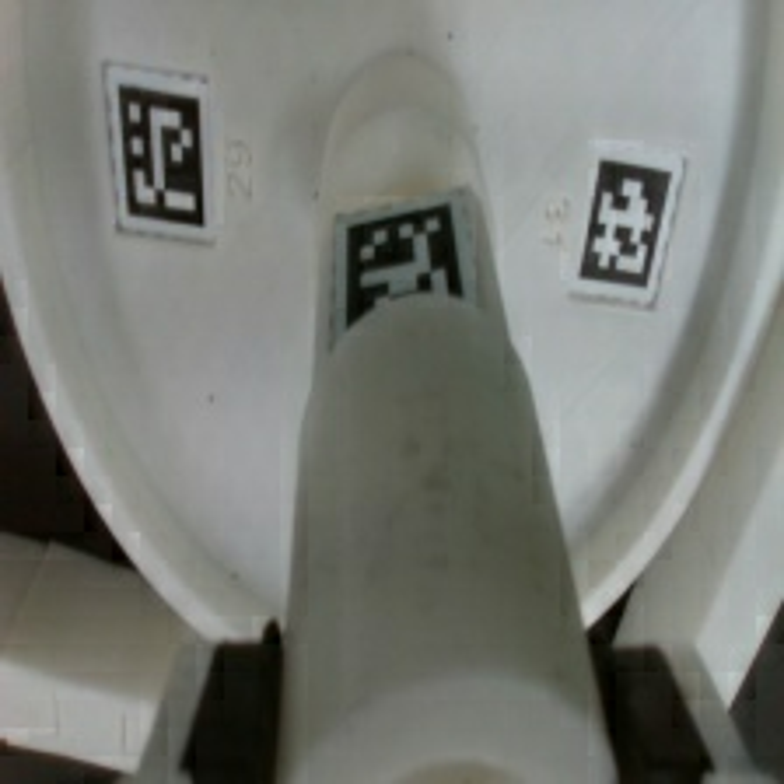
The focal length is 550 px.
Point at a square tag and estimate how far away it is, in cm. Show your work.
Location: (159, 124)
Endpoints: (113, 152), (211, 152)
Span in pixels = 211 - 113 = 98 px
Physical span: about 2.5 cm
Distance from the camera = focal length * physical span / span in pixels = 550 * 2.5 / 98 = 14.0 cm
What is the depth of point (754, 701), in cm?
21.9
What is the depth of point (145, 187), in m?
0.145
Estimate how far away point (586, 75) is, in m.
0.140
